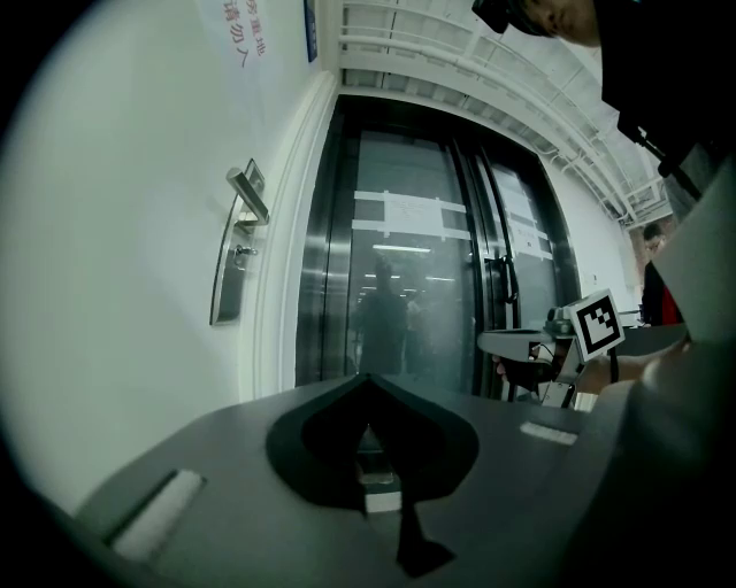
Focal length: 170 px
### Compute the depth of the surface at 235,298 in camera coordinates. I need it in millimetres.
277 millimetres

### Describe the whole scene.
A fisheye view shows a white door with a metal lever handle on the left and dark-framed glass doors in the middle. A person leans in at the upper right, and a device with a black-and-white square tag is held on the right. Pipes and beams run along the white ceiling.

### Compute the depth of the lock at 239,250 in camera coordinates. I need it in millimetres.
278 millimetres

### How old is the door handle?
The photo can't show how old the door handle is, so I can't tell.

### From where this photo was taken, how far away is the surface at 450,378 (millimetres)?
746 millimetres

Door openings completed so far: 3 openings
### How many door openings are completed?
3 openings have been completed so far.

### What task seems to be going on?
Someone seems to be using hand-held grippers near a white door, possibly to work its lever handle.

